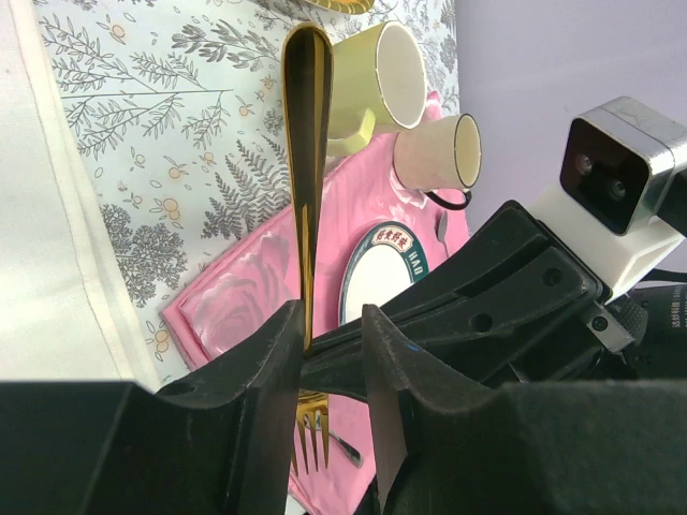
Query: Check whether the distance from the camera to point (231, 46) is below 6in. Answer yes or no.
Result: no
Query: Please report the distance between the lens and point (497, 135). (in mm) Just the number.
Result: 712
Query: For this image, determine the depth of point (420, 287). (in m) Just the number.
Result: 0.186
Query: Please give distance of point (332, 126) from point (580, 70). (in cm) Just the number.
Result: 48.4
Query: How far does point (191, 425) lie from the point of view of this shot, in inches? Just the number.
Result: 1.7
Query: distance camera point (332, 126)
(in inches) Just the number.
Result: 14.3
